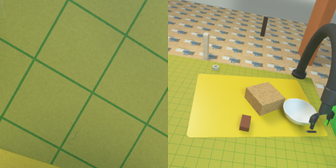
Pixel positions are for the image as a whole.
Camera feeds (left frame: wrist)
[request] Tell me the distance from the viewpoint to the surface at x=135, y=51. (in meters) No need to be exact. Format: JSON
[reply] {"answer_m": 0.17}
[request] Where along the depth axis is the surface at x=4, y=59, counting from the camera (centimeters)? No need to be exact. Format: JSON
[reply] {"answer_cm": 16}
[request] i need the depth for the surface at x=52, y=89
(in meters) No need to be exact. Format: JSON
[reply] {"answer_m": 0.17}
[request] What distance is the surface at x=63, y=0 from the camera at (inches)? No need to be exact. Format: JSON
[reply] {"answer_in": 7}
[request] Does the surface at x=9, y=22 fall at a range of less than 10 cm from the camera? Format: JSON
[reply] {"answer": false}
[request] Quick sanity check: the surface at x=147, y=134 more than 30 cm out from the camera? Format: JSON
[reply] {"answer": false}
